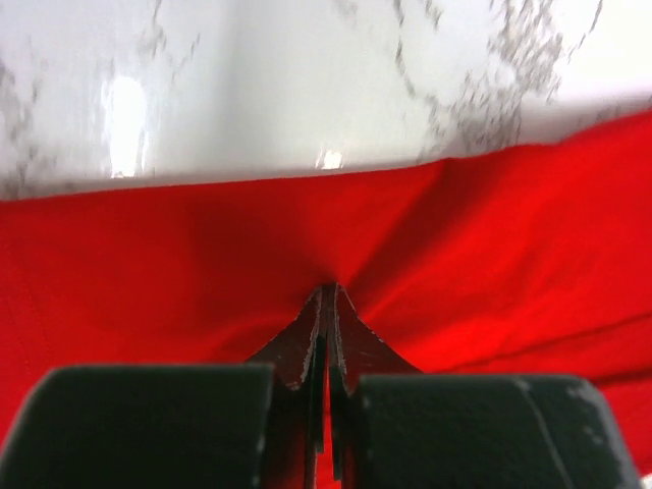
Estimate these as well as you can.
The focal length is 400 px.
Q: I want to know how far the spot at pixel (x=49, y=130) is from the spot at pixel (x=230, y=349). In mm, please. Leave out the unit.
A: 91
Q: Which one is less deep in the scene, the spot at pixel (x=368, y=279) or the spot at pixel (x=318, y=54)?
A: spot at pixel (x=318, y=54)
Q: distance from the spot at pixel (x=434, y=146) to the spot at pixel (x=617, y=103)? In mm, please. Leave out the unit.
A: 79
Q: Which object has the greater depth, the spot at pixel (x=617, y=302) or the spot at pixel (x=230, y=349)?
A: spot at pixel (x=617, y=302)
Q: What's the camera's distance to the spot at pixel (x=434, y=146)? In mm, please. Leave out the unit.
A: 140
Q: What depth would a depth sensor at the camera report for the spot at pixel (x=49, y=130)? In mm, please. Leave out the unit.
A: 107
